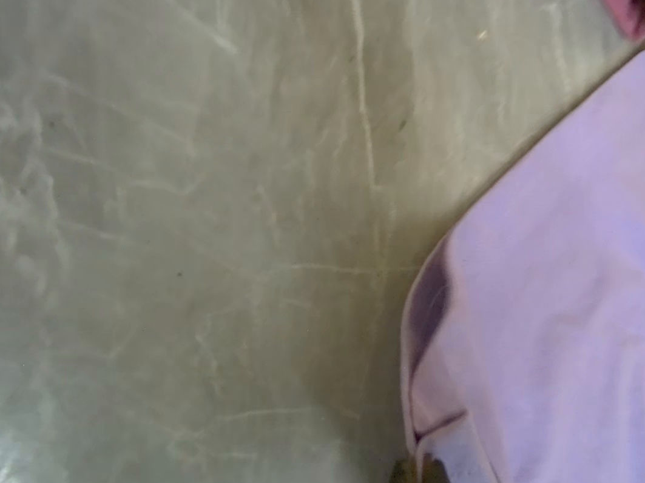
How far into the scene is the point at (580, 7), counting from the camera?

0.182 m

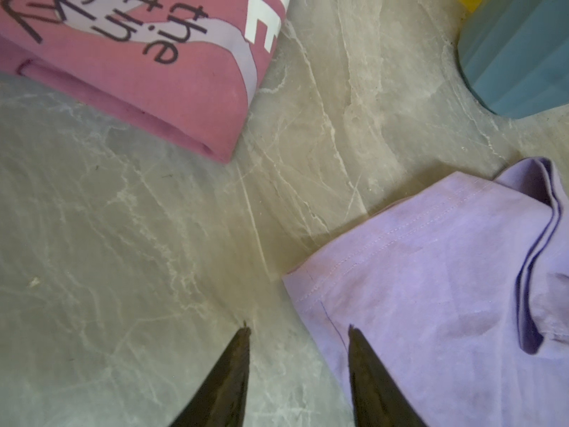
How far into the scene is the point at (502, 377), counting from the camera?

0.170 m

